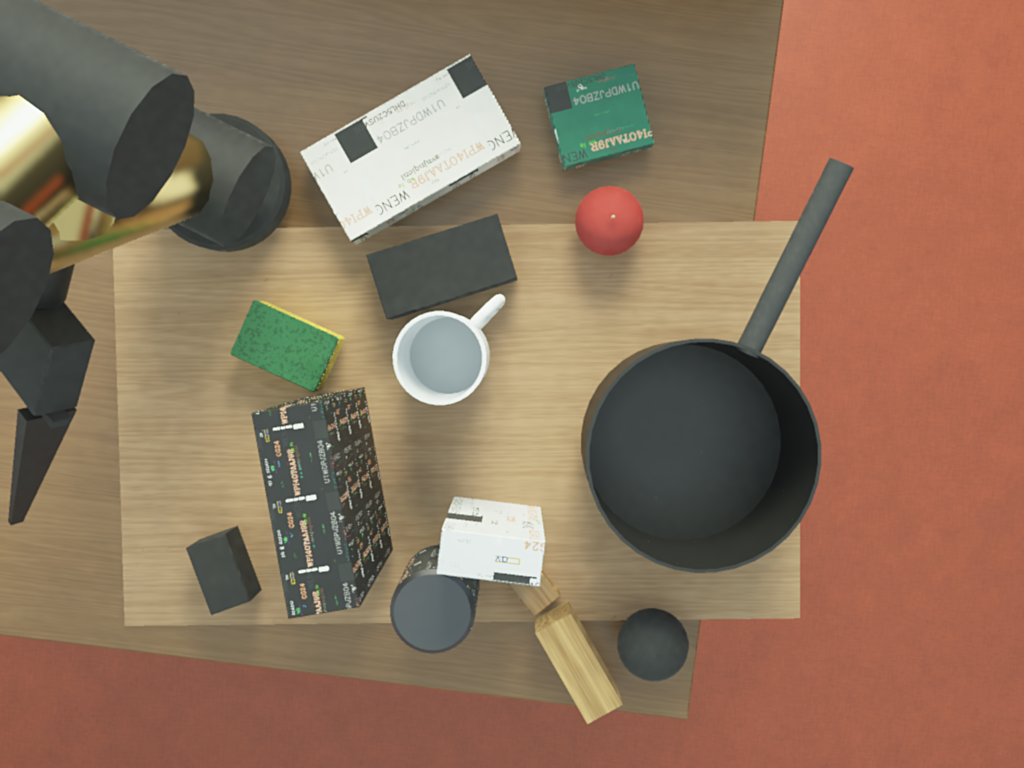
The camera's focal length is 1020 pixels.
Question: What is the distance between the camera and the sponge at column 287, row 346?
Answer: 93.5 centimeters.

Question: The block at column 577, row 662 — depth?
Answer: 93.8 centimeters.

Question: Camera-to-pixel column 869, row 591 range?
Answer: 159.7 centimeters.

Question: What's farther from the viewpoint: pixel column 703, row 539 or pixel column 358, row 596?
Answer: Pixel column 703, row 539.

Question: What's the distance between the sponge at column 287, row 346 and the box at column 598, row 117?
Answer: 35.5 centimeters.

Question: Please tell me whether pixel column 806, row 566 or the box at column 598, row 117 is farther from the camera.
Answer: Pixel column 806, row 566.

